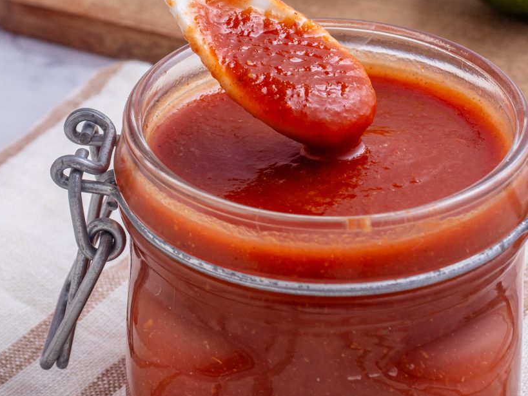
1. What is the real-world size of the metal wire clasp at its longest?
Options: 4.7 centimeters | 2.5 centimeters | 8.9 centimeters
4.7 centimeters
